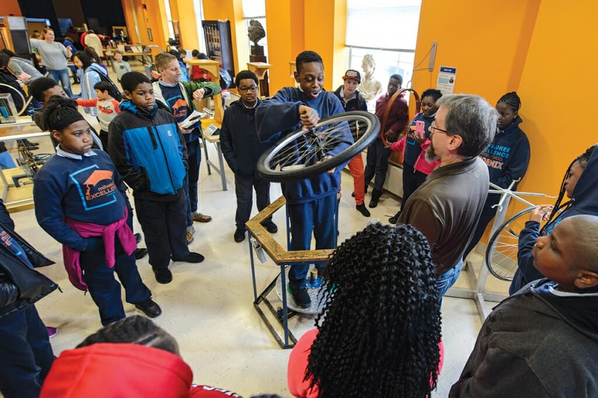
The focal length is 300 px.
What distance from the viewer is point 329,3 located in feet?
14.3

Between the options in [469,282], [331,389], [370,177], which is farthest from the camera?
[370,177]

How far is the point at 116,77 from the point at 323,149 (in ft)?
43.5

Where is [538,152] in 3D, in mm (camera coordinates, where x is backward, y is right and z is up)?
(-2383, 1889, 367)

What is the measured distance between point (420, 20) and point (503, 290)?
8.95 feet

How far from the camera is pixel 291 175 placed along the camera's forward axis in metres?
1.25

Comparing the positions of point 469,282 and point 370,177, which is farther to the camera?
point 370,177

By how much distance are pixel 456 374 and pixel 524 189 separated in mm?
1639

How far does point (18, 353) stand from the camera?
4.60 ft

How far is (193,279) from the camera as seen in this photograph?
2.68 metres

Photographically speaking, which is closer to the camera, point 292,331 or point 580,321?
point 580,321

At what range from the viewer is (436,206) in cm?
117

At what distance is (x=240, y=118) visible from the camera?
8.91 ft

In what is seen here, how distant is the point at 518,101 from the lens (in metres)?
2.31

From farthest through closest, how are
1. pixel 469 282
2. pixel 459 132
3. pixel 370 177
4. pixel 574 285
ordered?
1. pixel 370 177
2. pixel 469 282
3. pixel 459 132
4. pixel 574 285

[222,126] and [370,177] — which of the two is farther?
[370,177]

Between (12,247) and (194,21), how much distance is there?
11.2 m

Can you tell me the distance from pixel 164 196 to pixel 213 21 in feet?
22.3

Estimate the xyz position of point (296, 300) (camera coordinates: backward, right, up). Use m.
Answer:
(-2.24, -0.02, -0.75)

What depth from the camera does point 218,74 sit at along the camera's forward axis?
483 cm

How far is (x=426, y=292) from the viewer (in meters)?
0.65

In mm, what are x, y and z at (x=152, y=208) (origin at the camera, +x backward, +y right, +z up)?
(-2322, -1126, -70)

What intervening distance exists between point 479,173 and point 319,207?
37.7 inches
